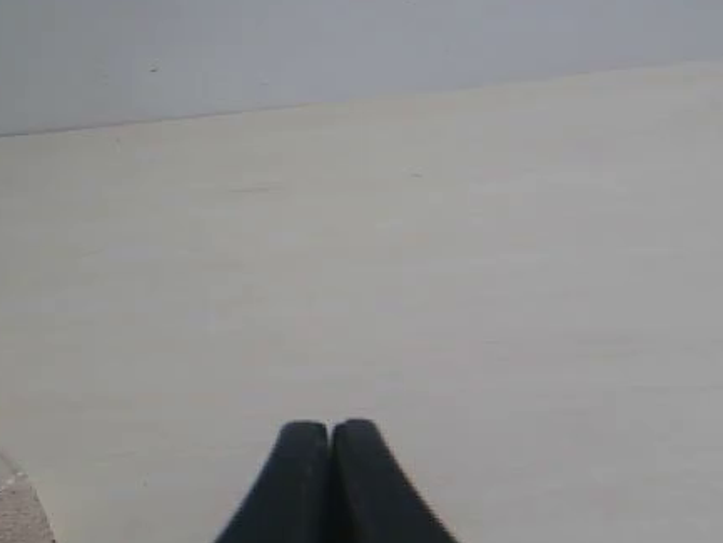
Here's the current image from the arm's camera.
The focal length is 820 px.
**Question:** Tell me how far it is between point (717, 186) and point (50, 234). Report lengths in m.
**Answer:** 0.43 m

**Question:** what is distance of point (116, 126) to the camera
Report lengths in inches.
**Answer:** 26 in

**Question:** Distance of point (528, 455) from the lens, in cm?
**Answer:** 36 cm

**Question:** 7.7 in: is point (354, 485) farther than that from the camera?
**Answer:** No

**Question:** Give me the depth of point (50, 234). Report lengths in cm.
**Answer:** 54 cm

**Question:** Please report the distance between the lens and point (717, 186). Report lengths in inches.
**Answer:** 21 in

